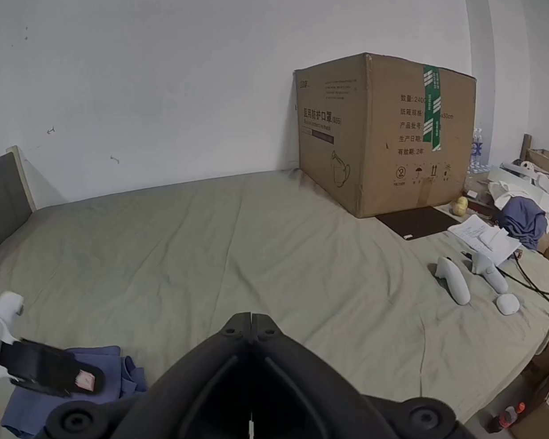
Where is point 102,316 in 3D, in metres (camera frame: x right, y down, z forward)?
(-0.347, 0.205, 0.416)

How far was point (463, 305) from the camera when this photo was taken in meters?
0.423

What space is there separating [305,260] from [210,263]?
8.91 inches

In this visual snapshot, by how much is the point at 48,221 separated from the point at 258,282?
3.399 ft

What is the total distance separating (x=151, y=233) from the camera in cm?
71.9

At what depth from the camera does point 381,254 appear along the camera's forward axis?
0.599 meters

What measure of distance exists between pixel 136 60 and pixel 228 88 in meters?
0.458

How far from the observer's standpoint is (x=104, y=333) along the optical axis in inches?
14.84

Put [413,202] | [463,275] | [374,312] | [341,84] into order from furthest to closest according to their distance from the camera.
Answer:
[413,202] → [341,84] → [463,275] → [374,312]

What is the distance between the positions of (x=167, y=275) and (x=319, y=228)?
435 mm

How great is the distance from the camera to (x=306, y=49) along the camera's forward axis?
1.046m

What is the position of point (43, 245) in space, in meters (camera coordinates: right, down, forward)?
(-0.817, 0.105, 0.645)

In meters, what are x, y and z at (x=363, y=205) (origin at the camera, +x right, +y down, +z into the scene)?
(0.281, -0.041, 0.771)

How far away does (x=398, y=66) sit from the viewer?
588 millimetres

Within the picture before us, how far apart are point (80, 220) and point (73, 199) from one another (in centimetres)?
38.4

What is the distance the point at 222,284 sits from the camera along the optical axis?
0.522 meters

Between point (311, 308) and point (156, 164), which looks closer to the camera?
point (311, 308)

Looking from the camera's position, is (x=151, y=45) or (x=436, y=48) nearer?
(x=151, y=45)

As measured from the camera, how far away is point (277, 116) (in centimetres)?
117.2

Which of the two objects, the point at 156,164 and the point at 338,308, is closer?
the point at 338,308

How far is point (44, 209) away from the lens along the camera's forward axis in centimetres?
97.0

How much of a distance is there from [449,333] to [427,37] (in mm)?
1616

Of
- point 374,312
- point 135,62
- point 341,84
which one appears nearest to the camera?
point 374,312
